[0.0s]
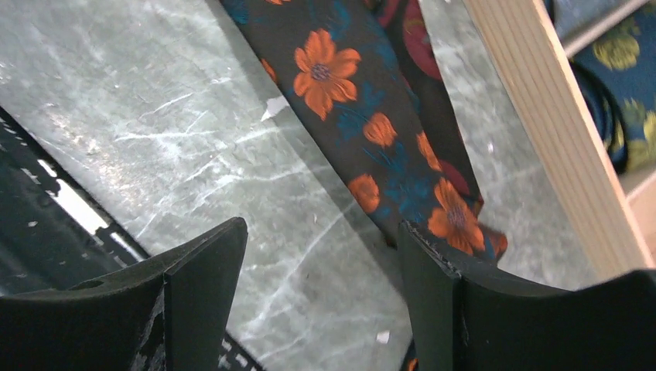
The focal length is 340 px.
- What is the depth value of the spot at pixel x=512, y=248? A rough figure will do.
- 0.26 metres.
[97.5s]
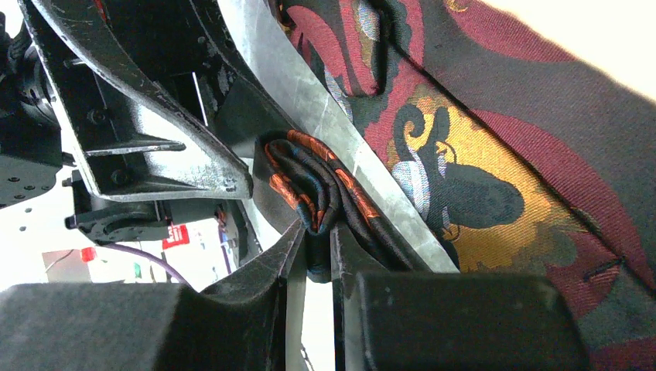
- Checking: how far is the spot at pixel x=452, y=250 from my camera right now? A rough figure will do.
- 0.10 metres.
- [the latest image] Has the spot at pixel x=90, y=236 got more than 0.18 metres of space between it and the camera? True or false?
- True.
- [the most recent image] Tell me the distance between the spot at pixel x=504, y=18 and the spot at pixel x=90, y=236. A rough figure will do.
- 0.40 metres.
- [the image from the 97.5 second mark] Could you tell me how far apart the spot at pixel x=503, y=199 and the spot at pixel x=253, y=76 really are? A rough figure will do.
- 0.15 metres.
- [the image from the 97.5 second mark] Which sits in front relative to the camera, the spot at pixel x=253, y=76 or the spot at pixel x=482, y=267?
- The spot at pixel x=482, y=267.
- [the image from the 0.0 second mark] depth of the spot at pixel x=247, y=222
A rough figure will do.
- 0.21 metres.
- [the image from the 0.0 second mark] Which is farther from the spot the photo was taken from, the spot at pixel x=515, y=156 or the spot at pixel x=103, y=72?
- The spot at pixel x=515, y=156.
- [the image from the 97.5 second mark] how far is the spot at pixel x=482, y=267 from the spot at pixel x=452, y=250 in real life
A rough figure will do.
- 0.01 metres.
